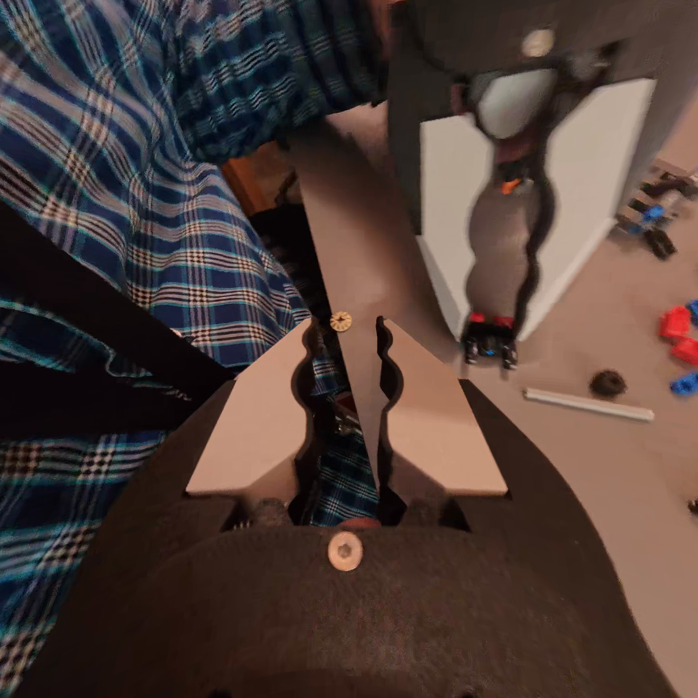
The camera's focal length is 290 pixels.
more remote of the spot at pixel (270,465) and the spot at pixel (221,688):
The spot at pixel (270,465)
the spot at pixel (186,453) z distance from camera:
0.070 m
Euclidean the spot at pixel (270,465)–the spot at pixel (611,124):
0.149 m
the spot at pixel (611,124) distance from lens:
0.098 m
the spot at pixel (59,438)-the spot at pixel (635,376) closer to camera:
The spot at pixel (59,438)
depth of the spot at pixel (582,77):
0.093 m
